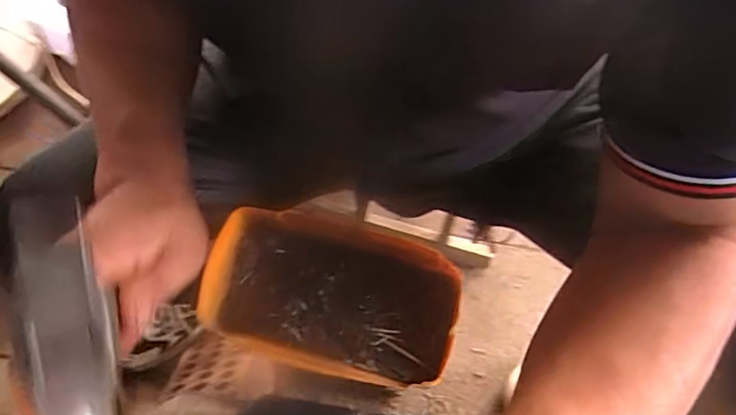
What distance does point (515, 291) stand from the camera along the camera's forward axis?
2.890 ft

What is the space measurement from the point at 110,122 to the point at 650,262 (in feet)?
1.12

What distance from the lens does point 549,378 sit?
291mm

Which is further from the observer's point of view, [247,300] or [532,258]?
[532,258]

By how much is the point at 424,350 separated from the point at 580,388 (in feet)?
0.74

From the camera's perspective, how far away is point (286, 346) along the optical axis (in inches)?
19.56

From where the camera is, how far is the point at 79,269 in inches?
7.43

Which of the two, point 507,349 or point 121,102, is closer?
point 121,102

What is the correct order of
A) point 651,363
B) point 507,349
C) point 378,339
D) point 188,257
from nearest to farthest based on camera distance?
point 651,363 < point 188,257 < point 378,339 < point 507,349

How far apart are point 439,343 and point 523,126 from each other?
0.659ft

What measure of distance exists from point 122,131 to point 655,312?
33.5 centimetres

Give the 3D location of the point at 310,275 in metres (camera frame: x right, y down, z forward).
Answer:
(-0.051, 0.061, 0.512)

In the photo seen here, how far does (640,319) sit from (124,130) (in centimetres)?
32.8

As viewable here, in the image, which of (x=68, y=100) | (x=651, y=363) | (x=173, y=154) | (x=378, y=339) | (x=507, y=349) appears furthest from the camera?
(x=507, y=349)

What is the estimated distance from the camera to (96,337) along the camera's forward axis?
0.614 ft

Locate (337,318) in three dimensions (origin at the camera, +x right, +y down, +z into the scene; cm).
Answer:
(-2.7, 9.7, 50.3)

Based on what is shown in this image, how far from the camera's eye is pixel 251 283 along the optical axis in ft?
1.70

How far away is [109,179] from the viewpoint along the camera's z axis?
362mm

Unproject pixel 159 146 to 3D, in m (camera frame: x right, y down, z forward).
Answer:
(-0.135, -0.039, 0.371)

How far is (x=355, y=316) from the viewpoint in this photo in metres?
0.51

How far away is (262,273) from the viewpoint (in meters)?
0.52

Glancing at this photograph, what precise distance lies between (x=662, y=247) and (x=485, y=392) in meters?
0.58
